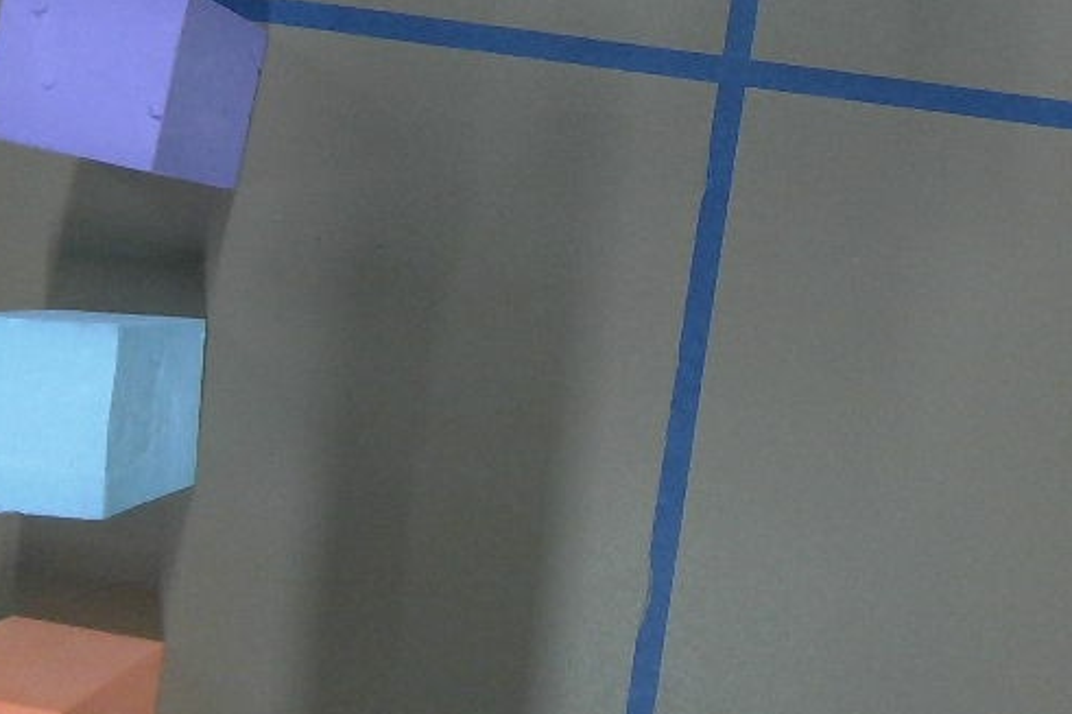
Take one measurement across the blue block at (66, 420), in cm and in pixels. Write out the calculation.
Actual size ≈ 6.4 cm
Endpoints: (61, 517), (72, 312)
Size in pixels = √((72 − 61)² + (517 − 312)²) = 205 px
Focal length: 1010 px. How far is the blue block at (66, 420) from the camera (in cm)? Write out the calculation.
Distance = focal length × actual size ÷ size in pixels = 1010 × 6.4 ÷ 205 = 31.5 cm
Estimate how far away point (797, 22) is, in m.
0.368
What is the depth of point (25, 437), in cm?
31.3
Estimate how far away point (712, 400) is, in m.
0.367
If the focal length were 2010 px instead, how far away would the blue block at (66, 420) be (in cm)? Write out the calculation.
Distance = focal length × actual size ÷ size in pixels = 2010 × 6.4 ÷ 205 = 62.8 cm
